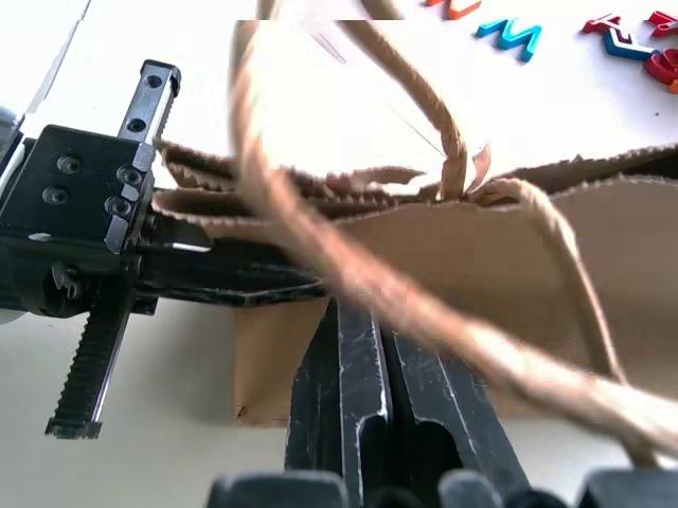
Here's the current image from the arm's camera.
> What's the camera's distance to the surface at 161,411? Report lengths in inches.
5.9 in
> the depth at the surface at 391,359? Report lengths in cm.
7.1 cm
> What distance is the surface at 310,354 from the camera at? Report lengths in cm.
7.2 cm
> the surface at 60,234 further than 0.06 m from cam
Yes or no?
yes
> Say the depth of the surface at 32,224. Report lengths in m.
0.106 m
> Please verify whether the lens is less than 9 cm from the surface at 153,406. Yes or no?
no
